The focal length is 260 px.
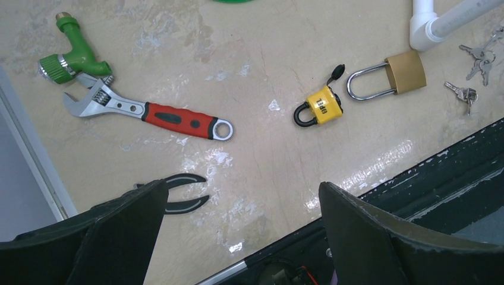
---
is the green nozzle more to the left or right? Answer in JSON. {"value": "left"}
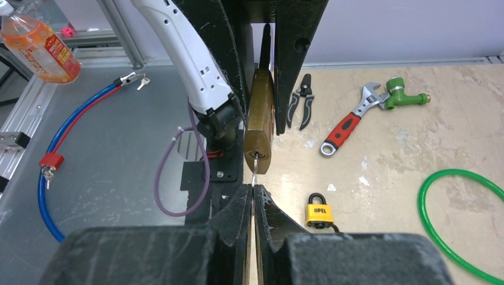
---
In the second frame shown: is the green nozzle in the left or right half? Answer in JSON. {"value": "right"}
